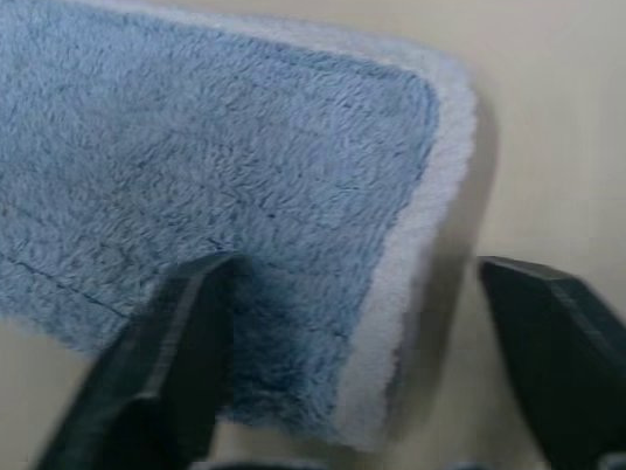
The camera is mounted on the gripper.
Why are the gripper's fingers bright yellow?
They aren't yellow; they're dark, nearly black.
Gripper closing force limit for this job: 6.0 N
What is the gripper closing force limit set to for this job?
The gripper closing force limit is set to 6.0 N.
What's the z-distance of the spot at pixel 508,281 from the camera? Roughly is fine.
Approximately 9 centimeters.
i need the depth for the spot at pixel 85,393
Roughly is fine.
Approximately 6 centimeters.
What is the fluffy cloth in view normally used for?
It is normally used for wiping, cleaning or drying things.
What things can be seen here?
A cloth, two gripper fingers and a pale surface.
Could you check if the light blue terry-cloth towel at 211,185 is closer to the camera than 21 centimeters?
Yes.
The spot at pixel 472,421 is how far from the camera? Roughly is fine.
Approximately 9 centimeters.
